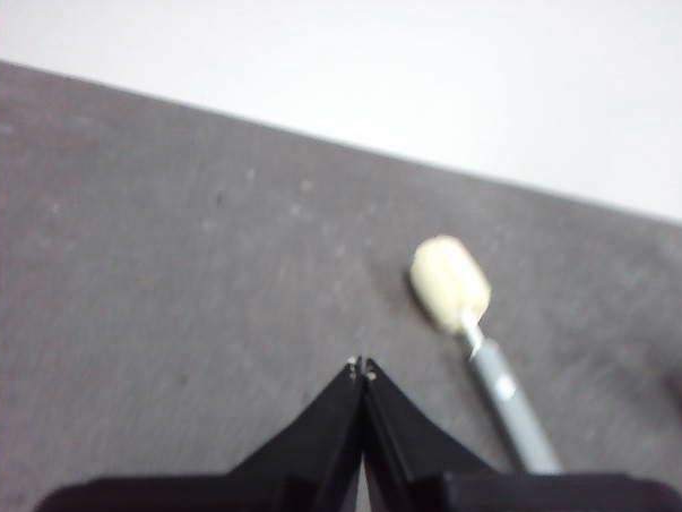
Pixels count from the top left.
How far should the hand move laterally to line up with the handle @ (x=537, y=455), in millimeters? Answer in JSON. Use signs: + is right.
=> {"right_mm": 107}
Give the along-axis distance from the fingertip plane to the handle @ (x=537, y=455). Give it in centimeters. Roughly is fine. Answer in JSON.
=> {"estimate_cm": 14}
